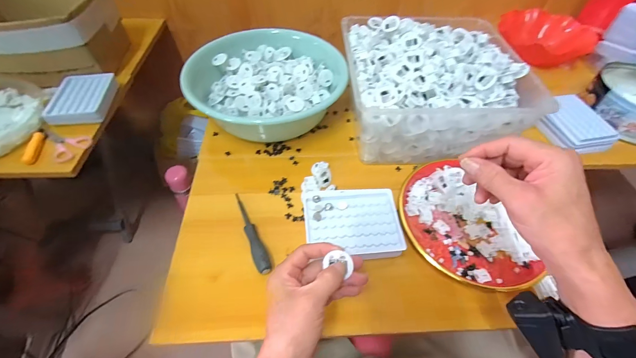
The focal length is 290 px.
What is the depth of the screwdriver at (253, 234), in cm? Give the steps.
Edges: (236, 194), (267, 273)
Actual size across the line of sight ≈ 12.8 cm
Size in the image = √((267 - 236)² + (273 - 194)²) = 85 px
Distance = focal length × actual size / size in the image = 290 × 12.8 / 85 = 43.7 cm
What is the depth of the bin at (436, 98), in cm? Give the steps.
Edges: (352, 97), (555, 98)
Actual size across the line of sight ≈ 38.0 cm
Size in the image = √((555 - 352)² + (98 - 97)²) = 203 px
Distance = focal length × actual size / size in the image = 290 × 38.0 / 203 = 54.3 cm
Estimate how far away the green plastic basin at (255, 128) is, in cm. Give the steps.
Edges: (179, 83), (348, 83)
Actual size across the line of sight ≈ 36.0 cm
Size in the image = 348 - 179 = 169 px
Distance = focal length × actual size / size in the image = 290 × 36.0 / 169 = 61.8 cm
